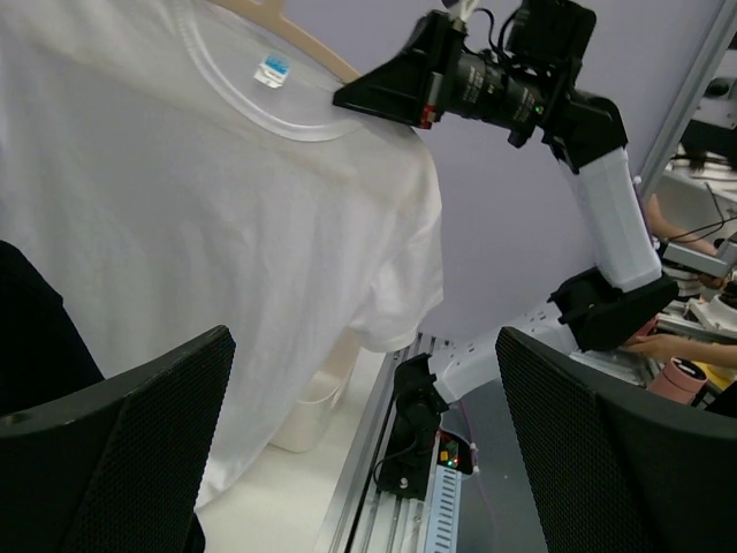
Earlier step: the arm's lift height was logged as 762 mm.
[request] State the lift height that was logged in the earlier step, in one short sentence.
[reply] The logged lift height was 762 mm.
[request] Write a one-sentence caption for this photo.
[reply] A robot arm reaches toward the collar of a white shirt on a hanger.
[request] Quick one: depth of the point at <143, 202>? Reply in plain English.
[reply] I'd estimate 17.6 inches.
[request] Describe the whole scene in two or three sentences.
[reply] A white short-sleeved shirt hangs on a light-coloured hanger, with a white and black robot arm reaching up beside its collar. Two dark gripper jaws frame the bottom of the view, and a pale container sits behind the shirt. On the right, someone's hands and arms can be seen near a cluttered area of equipment.
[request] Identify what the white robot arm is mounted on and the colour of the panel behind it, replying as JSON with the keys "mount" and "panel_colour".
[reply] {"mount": "metal rail or frame with grooves", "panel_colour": "pale lavender grey"}
